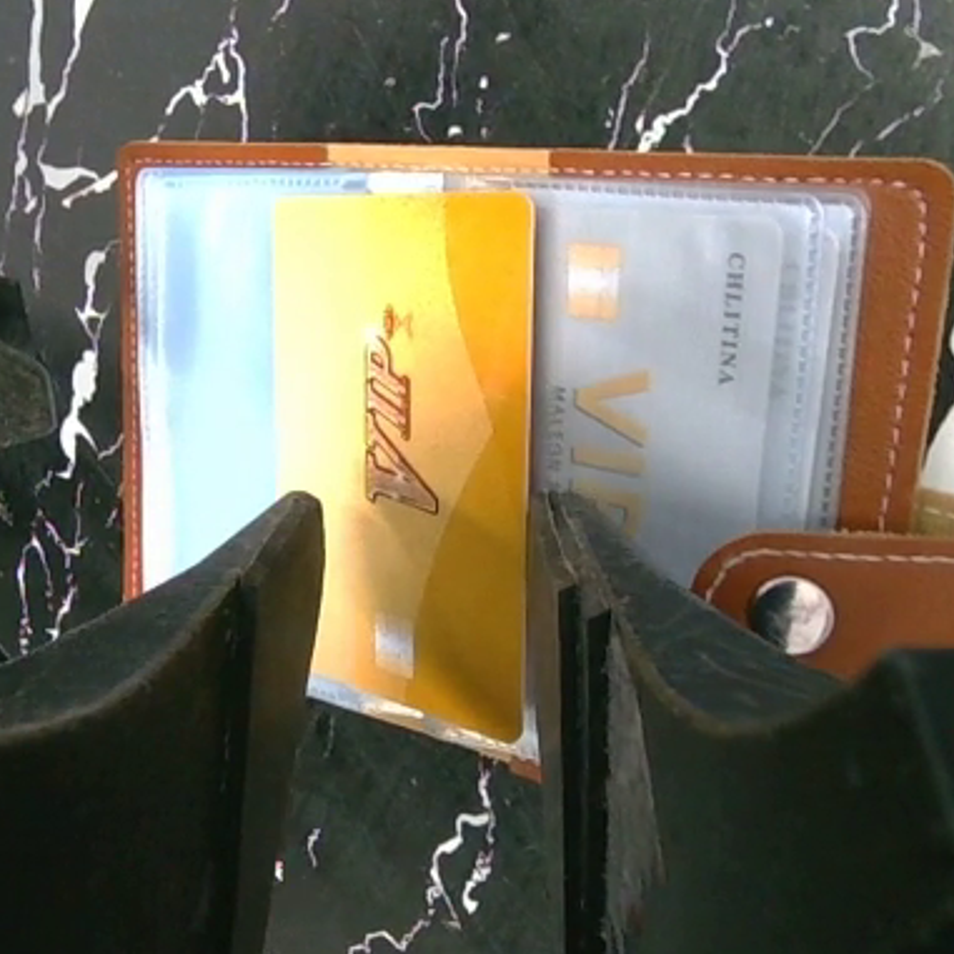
Scanning the image column by column from right to left, which do you reach first, the gold VIP credit card at [414, 449] or the silver credit card at [677, 391]?
=> the silver credit card
With the camera looking straight north, which compass direction, east or west, leads from the silver credit card at [677, 391] toward the gold VIP credit card at [414, 449]?
=> west
Stitching this image onto the left end of a panorama, would the card holder at [907, 341] sit nearer the stitch line than the far edge?
=> yes
If the camera had to dodge the card holder at [907, 341], which way should it dodge, left or right?
=> left
